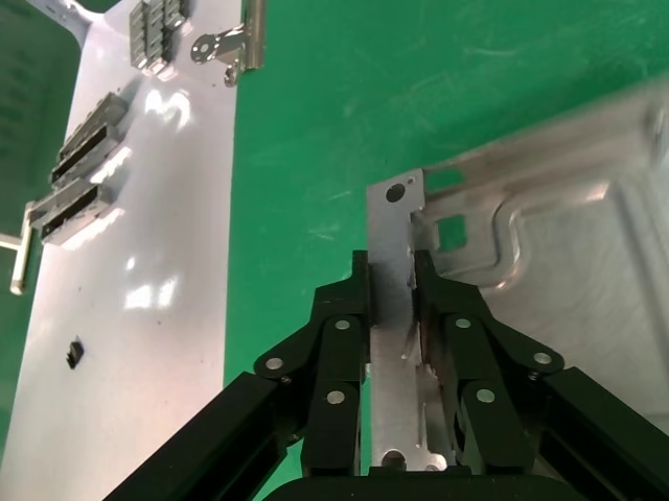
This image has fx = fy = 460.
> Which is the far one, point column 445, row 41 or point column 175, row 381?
I'd go with point column 175, row 381.
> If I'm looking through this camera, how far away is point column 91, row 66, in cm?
Close to 70.9 centimeters.
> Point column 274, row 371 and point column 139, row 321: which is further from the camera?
Point column 139, row 321 is the farther one.
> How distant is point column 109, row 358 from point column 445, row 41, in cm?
About 49.2 centimeters, straight-line.
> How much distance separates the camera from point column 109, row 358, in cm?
The camera is 53.5 centimeters from point column 109, row 358.
